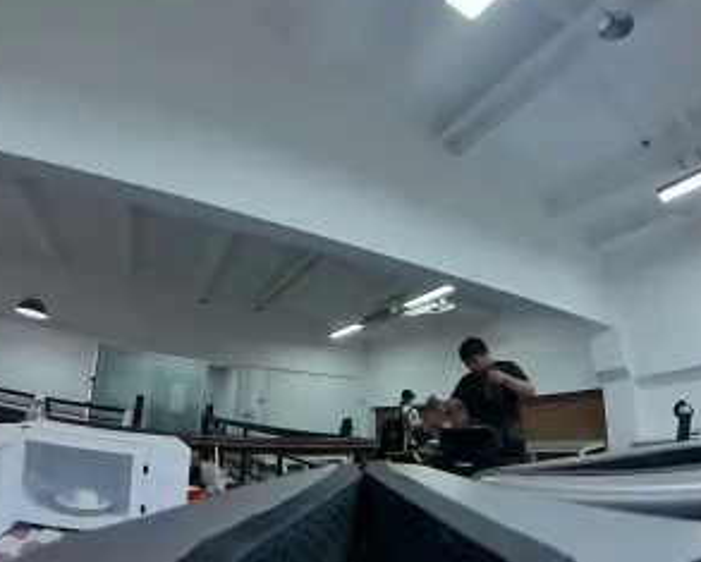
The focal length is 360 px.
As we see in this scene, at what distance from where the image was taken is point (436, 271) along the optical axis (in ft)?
8.285

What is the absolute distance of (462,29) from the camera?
7.254 feet

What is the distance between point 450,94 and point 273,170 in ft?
5.542

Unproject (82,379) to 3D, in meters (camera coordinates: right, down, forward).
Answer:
(-4.190, 1.532, 4.786)

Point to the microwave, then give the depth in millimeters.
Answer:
[49, 484], 688 millimeters

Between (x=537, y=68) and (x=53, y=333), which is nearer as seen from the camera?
(x=537, y=68)

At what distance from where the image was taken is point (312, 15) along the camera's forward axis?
2243mm

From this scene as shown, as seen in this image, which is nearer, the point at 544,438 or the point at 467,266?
the point at 467,266

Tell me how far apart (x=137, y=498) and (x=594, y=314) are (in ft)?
14.265

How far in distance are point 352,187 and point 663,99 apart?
2.777 meters

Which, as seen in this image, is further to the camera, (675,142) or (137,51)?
(675,142)

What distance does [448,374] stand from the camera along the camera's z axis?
570.1cm

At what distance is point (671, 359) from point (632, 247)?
1.432 m

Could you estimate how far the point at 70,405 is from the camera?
4.586 metres

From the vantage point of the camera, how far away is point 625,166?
2.978m

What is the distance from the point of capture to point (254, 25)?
236.0 cm

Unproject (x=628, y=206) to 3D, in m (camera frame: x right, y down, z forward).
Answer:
(3.213, -0.867, 3.541)

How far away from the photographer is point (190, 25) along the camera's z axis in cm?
210.0
